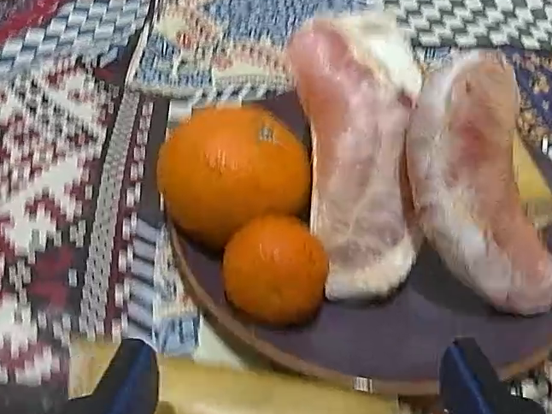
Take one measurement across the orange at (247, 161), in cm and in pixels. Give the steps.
Actual size ≈ 5.8 cm
Edges: (164, 201), (297, 138)
Apparent size = √((297 − 164)² + (201 − 138)²) = 147 px
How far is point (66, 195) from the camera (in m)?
0.217
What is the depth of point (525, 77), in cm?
34.4
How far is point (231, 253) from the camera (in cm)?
17.7
